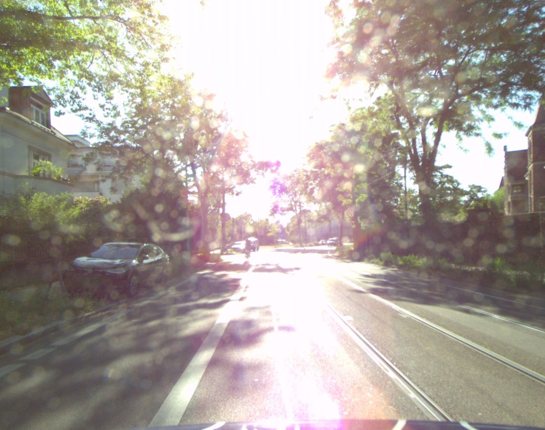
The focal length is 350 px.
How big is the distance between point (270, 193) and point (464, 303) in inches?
2586

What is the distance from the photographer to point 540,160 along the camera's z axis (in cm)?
5456

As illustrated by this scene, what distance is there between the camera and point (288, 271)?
719 inches

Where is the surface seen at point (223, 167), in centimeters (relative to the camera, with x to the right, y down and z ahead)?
(-545, -521, 4006)

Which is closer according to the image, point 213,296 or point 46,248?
point 213,296

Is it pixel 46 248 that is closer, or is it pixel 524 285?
pixel 524 285

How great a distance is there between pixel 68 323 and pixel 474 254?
1740 centimetres

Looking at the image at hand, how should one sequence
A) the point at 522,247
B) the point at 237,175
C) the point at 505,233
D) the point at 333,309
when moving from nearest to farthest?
the point at 333,309 < the point at 522,247 < the point at 505,233 < the point at 237,175

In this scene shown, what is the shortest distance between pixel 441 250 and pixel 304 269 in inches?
338

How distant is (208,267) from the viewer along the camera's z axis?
22.6 meters

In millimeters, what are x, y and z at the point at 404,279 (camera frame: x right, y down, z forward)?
(5431, 2664, 14175)

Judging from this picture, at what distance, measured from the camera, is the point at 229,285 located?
1342 centimetres

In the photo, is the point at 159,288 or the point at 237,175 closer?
the point at 159,288

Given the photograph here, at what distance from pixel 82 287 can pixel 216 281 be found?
19.7 feet

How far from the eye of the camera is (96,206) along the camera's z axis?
22.7 m

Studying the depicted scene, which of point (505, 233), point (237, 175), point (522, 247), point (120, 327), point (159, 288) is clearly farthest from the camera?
point (237, 175)

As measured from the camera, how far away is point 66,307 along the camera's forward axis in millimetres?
7601

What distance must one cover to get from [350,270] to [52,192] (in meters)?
17.1

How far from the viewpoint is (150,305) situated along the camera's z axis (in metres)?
9.73

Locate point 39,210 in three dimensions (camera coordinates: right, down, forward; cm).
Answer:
(-1163, -15, 1802)

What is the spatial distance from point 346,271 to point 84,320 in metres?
12.5

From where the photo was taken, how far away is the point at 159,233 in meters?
27.6

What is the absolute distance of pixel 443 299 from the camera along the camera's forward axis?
30.7ft
